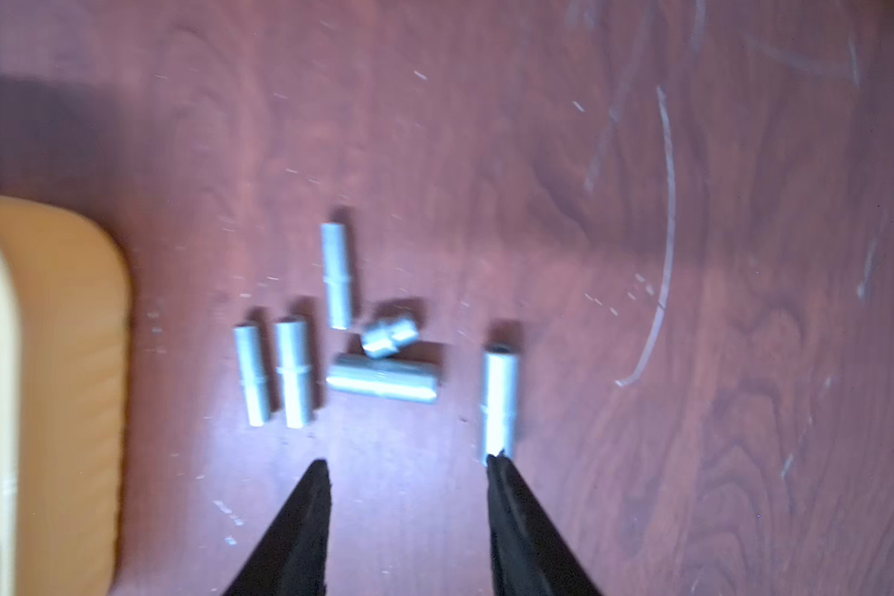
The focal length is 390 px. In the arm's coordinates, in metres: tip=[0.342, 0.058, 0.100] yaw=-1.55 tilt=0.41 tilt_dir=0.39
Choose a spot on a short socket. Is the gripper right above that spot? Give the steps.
Short socket: pixel (391, 334)
Going straight down, the gripper lands at: (449, 364)
Offset right in the picture ≈ -0.024 m
Offset up in the picture ≈ 0.015 m
Picture right, in the arm's axes = (cos(yaw), sin(yaw)) = (cos(-1.55), sin(-1.55)) = (0.021, -1.000)
Picture up, in the arm's axes = (-sin(yaw), cos(yaw)) = (1.000, 0.021)
Move = offset right × picture right + offset up × picture up = -0.024 × (0.021, -1.000) + 0.015 × (1.000, 0.021) = (0.014, 0.024) m
Goal = tip + move = (0.342, 0.058) + (0.014, 0.024) = (0.356, 0.082) m
Distance to move = √(0.014² + 0.024²) = 0.028 m
Lined up (within 0.02 m)? 0.028 ≥ 0.02, so no
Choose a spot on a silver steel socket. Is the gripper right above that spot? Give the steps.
Silver steel socket: pixel (364, 376)
Going straight down, the gripper lands at: (449, 364)
Offset right in the picture ≈ -0.036 m
Offset up in the picture ≈ -0.002 m
Picture right, in the arm's axes = (cos(yaw), sin(yaw)) = (cos(-1.55), sin(-1.55)) = (0.021, -1.000)
Picture up, in the arm's axes = (-sin(yaw), cos(yaw)) = (1.000, 0.021)
Move = offset right × picture right + offset up × picture up = -0.036 × (0.021, -1.000) + (-0.002) × (1.000, 0.021) = (-0.003, 0.036) m
Goal = tip + move = (0.342, 0.058) + (-0.003, 0.036) = (0.339, 0.094) m
Distance to move = √((-0.003)² + 0.036²) = 0.036 m
Lined up (within 0.02 m)? 0.036 ≥ 0.02, so no
